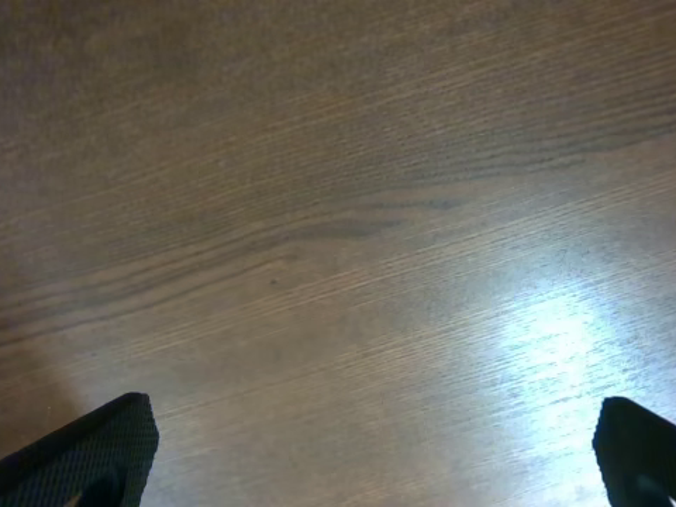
<question>Note to self: check how much farther the point at 585,482 is from the camera than the point at 154,93. No need to be exact.</question>
<answer>3 inches</answer>
<question>Note to self: check how much farther the point at 102,24 is from the camera than the point at 620,454. No need to be exact.</question>
<answer>6 inches</answer>
<question>Note to self: check how much farther the point at 217,392 is from the camera than the point at 4,93. No need to be exact.</question>
<answer>2 inches</answer>
<question>Calculate the distance from the point at 585,482 to the point at 102,24. No need to be exact.</question>
<answer>16 inches</answer>
<question>How far is the point at 220,188 from me, looking through this camera? No need to be exact.</question>
<answer>10 inches</answer>
<question>Report the point-to-point distance between the point at 220,188 and the point at 620,454. No need to be exact.</question>
<answer>9 inches</answer>
